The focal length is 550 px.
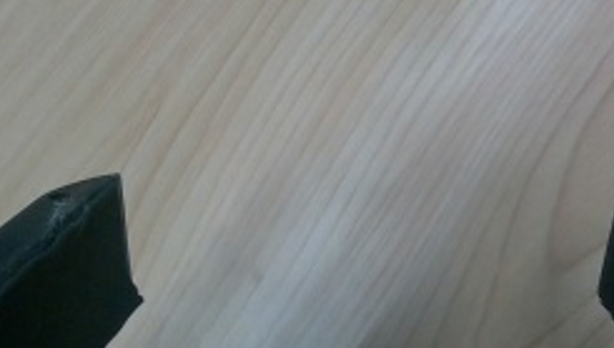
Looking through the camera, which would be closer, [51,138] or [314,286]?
[314,286]

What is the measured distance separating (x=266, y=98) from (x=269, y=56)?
16 millimetres

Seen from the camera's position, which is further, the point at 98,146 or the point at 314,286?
the point at 98,146

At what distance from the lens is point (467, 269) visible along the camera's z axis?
13.1 centimetres

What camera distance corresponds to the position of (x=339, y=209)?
0.492 ft

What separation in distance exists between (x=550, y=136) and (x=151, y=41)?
14.4cm

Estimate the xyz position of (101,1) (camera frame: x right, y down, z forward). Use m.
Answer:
(-0.085, -0.072, 0.227)

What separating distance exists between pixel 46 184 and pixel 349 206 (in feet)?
0.39

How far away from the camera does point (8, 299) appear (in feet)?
0.21

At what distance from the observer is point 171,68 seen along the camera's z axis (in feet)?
0.64

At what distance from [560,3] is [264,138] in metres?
0.09

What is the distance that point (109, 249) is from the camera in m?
0.09

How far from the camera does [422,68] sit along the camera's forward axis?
156mm

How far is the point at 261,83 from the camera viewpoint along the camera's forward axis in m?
0.18

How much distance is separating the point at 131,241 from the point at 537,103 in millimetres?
127

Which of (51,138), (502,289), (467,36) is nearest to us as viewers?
(502,289)

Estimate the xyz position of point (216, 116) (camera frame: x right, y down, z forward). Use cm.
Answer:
(-2.9, -1.9, 18.0)

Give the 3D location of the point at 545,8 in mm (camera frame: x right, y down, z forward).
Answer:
(65, -45, 148)

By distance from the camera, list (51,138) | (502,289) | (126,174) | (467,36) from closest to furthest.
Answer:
(502,289) → (467,36) → (126,174) → (51,138)

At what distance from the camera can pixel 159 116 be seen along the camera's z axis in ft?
0.62

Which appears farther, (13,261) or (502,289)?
(502,289)

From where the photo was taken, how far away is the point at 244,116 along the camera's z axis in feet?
0.57

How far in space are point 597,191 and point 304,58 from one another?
9.4 cm
